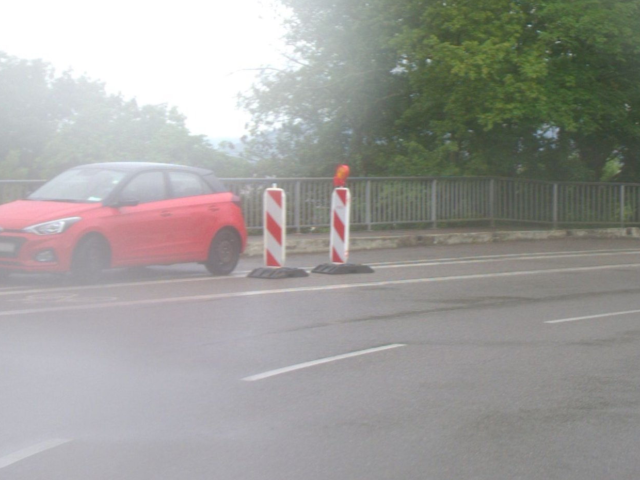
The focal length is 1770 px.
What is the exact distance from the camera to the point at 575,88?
116 ft

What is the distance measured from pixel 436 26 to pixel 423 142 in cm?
478

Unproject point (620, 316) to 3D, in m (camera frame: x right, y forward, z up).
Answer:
(3.20, 18.98, -0.81)

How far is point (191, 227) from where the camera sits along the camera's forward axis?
22.7m

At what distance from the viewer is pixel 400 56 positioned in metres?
39.7

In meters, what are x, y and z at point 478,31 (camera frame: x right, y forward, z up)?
(3.14, 35.13, 4.10)

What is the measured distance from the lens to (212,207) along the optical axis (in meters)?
23.1

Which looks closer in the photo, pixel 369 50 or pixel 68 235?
pixel 68 235

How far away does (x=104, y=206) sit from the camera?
21714mm

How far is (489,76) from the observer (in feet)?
111

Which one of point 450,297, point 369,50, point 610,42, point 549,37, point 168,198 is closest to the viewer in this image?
point 450,297

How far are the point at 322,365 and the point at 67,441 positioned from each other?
391 centimetres

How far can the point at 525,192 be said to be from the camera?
38.6 m

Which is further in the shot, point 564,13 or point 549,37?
point 549,37

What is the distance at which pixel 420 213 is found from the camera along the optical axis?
3615 cm

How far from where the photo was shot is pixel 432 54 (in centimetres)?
3523

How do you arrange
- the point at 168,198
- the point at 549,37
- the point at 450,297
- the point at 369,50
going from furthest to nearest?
the point at 369,50 → the point at 549,37 → the point at 168,198 → the point at 450,297

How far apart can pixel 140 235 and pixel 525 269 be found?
21.2ft

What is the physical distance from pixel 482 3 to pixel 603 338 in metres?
19.5

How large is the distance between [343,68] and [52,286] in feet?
67.2

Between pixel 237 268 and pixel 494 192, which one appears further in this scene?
pixel 494 192

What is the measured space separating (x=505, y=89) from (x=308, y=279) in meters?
13.5

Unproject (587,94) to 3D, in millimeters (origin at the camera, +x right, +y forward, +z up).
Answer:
(5261, 34987, 2857)
